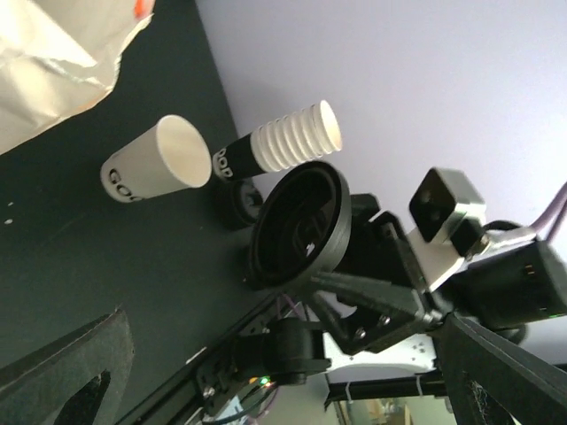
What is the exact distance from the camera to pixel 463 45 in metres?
0.64

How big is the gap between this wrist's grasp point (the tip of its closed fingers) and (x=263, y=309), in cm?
58.8

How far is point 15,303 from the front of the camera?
0.30 metres

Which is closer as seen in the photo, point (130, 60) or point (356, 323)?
point (356, 323)

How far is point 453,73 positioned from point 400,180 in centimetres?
22.1

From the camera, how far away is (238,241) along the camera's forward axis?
65.4cm

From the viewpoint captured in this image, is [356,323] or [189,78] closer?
[356,323]

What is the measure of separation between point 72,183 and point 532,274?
44.2cm

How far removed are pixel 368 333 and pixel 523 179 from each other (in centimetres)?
57.0

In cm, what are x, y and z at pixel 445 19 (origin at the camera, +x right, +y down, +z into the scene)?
(30.1, -36.6, 64.5)

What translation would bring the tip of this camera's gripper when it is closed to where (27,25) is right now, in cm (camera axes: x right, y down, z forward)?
(-7.2, -8.6, 0.1)

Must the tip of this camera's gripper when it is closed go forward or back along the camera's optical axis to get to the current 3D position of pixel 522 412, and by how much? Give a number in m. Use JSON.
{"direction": "back", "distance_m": 0.032}

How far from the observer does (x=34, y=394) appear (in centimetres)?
6.0

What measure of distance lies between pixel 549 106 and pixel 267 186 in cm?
56.2

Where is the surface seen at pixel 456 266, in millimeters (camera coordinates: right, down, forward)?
(118, 35, 237)

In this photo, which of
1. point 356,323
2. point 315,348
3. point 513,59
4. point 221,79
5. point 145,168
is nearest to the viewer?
point 356,323

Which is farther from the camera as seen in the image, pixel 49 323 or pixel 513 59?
pixel 513 59

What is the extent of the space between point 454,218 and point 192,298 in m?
0.39

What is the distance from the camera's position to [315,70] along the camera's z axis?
2.470 ft

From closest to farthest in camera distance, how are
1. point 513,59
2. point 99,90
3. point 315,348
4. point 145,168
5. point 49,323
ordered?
1. point 99,90
2. point 49,323
3. point 145,168
4. point 315,348
5. point 513,59

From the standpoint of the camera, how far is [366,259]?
0.911 ft

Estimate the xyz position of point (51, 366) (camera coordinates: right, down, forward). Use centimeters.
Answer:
(-4.3, 2.8, 6.4)

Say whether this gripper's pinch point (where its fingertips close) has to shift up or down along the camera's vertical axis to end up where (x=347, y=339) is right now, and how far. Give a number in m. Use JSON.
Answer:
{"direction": "down", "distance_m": 0.051}

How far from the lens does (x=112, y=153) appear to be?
0.44 m

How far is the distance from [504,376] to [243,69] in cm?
84.6

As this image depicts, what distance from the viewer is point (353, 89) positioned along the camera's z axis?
72.8cm
